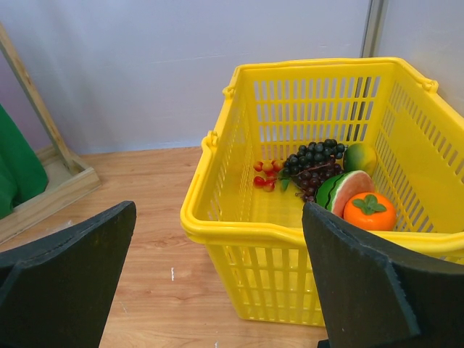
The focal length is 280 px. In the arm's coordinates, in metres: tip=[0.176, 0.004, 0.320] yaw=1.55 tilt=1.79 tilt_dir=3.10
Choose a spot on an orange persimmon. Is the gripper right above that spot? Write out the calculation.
Orange persimmon: pixel (370, 210)
Spot straight below the gripper: below the picture
Error right in the picture ≈ 0.218 m
Error up in the picture ≈ 0.227 m
Picture right, in the arm's axes = (cos(yaw), sin(yaw)) = (cos(1.55), sin(1.55)) = (0.021, 1.000)
Picture up, in the arm's axes = (-sin(yaw), cos(yaw)) = (-1.000, 0.021)
Move = error right * picture right + error up * picture up = 0.218 * (0.021, 1.000) + 0.227 * (-1.000, 0.021) = (-0.222, 0.223) m
New position = tip + move = (0.176, 0.004) + (-0.222, 0.223) = (-0.046, 0.227) m
Distance to move = sqrt((-0.222)^2 + 0.223^2) = 0.315 m
Lined up (within 0.02 m)? 0.315 >= 0.02, so no
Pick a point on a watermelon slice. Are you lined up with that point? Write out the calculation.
Watermelon slice: pixel (341, 190)
Spot straight below the gripper: below the picture
Error right in the picture ≈ 0.183 m
Error up in the picture ≈ 0.272 m
Picture right, in the arm's axes = (cos(yaw), sin(yaw)) = (cos(1.55), sin(1.55)) = (0.021, 1.000)
Picture up, in the arm's axes = (-sin(yaw), cos(yaw)) = (-1.000, 0.021)
Move = error right * picture right + error up * picture up = 0.183 * (0.021, 1.000) + 0.272 * (-1.000, 0.021) = (-0.268, 0.189) m
New position = tip + move = (0.176, 0.004) + (-0.268, 0.189) = (-0.092, 0.193) m
Distance to move = sqrt((-0.268)^2 + 0.189^2) = 0.328 m
Lined up (within 0.02 m)? 0.328 >= 0.02, so no
